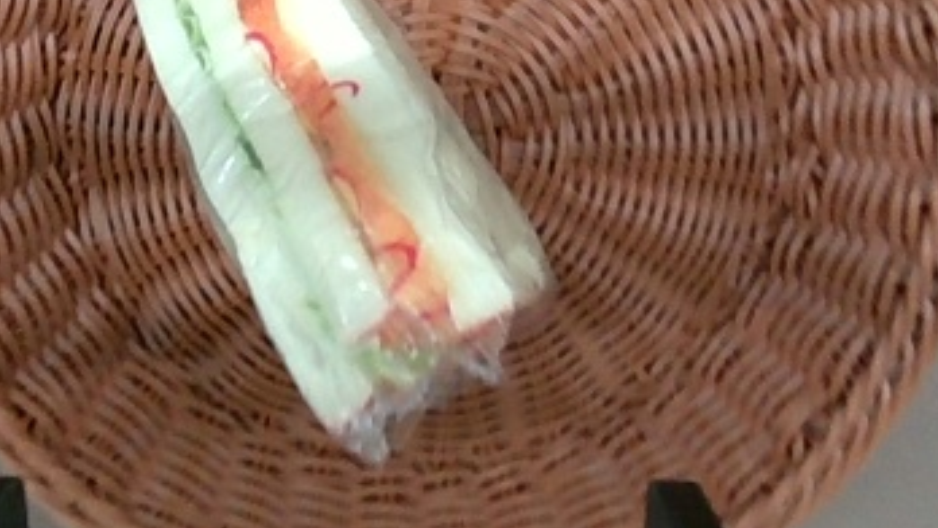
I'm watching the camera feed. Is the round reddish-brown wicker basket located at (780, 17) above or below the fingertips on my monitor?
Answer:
above
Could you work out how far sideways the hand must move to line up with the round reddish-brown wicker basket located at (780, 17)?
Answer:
right by 0.117 m
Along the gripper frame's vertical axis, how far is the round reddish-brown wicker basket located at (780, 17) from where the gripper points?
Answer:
up by 0.070 m
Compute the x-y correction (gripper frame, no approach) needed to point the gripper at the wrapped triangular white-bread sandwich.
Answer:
left by 0.007 m; up by 0.041 m
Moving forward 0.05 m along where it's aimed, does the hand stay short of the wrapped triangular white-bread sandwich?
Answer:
yes
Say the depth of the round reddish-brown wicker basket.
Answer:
about 0.303 m
